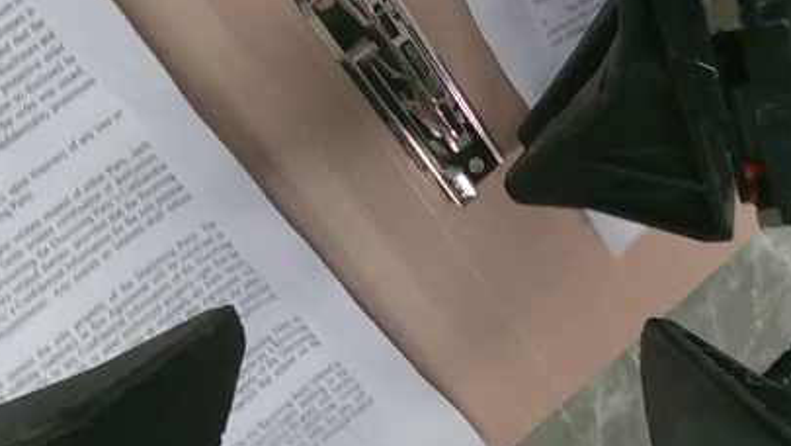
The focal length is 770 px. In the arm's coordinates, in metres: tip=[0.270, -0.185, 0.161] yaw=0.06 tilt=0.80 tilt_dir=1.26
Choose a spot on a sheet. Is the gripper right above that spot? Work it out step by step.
Sheet: pixel (45, 210)
Where the gripper would land: (314, 230)
Error right in the image ≈ -0.089 m
Error up in the image ≈ 0.009 m
Image right, in the arm's axes = (cos(yaw), sin(yaw)) = (cos(0.06), sin(0.06)) = (0.998, 0.060)
Image up, in the arm's axes = (-sin(yaw), cos(yaw)) = (-0.060, 0.998)
Move = error right × image right + error up × image up = -0.089 × (0.998, 0.060) + 0.009 × (-0.060, 0.998) = (-0.089, 0.004) m
Target = tip + move = (0.270, -0.185) + (-0.089, 0.004) = (0.181, -0.181) m
Distance to move = √((-0.089)² + 0.004²) = 0.089 m
Lined up (within 0.02 m)? 0.089 ≥ 0.02, so no
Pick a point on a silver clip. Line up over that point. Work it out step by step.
Silver clip: pixel (348, 0)
Where the gripper would land: (314, 230)
Error right in the image ≈ 0.013 m
Error up in the image ≈ 0.082 m
Image right, in the arm's axes = (cos(yaw), sin(yaw)) = (cos(0.06), sin(0.06)) = (0.998, 0.060)
Image up, in the arm's axes = (-sin(yaw), cos(yaw)) = (-0.060, 0.998)
Move = error right × image right + error up × image up = 0.013 × (0.998, 0.060) + 0.082 × (-0.060, 0.998) = (0.008, 0.083) m
Target = tip + move = (0.270, -0.185) + (0.008, 0.083) = (0.278, -0.102) m
Distance to move = √(0.008² + 0.083²) = 0.083 m
Lined up before moving (within 0.02 m)? 0.083 ≥ 0.02, so no
